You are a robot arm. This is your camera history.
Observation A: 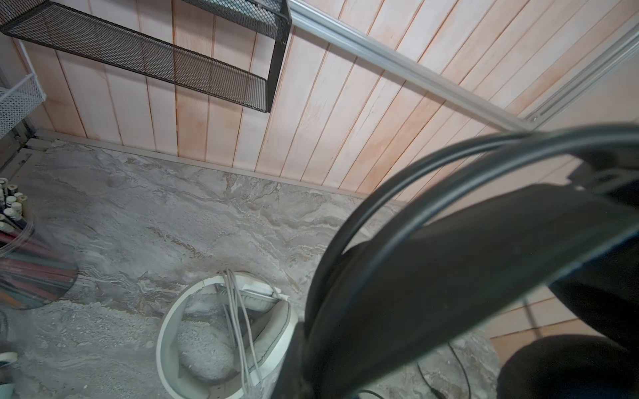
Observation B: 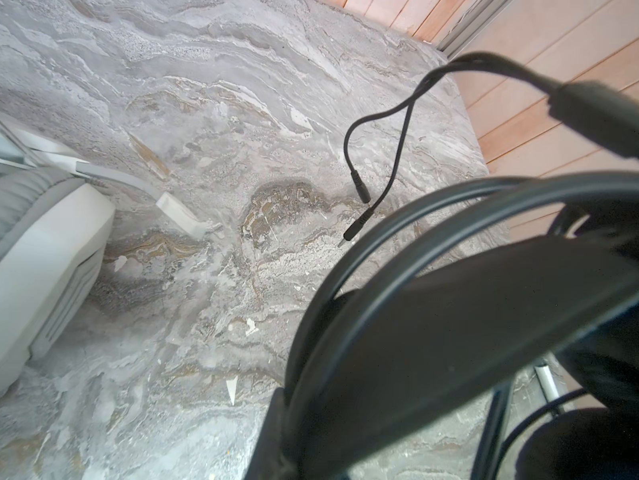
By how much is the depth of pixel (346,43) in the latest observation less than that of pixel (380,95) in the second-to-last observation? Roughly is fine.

11 centimeters.

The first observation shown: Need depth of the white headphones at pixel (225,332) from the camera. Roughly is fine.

~40 centimeters.

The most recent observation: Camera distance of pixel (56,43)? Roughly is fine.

~22 centimeters.

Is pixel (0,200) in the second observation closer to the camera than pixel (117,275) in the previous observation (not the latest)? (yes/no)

Yes.

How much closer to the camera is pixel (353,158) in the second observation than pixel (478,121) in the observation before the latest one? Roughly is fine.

28 centimeters.

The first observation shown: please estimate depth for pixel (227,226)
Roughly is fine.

~52 centimeters.

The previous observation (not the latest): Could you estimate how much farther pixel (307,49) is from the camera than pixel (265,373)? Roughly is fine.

~13 centimeters.

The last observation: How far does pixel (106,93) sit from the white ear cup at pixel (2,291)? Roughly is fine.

~21 centimeters.

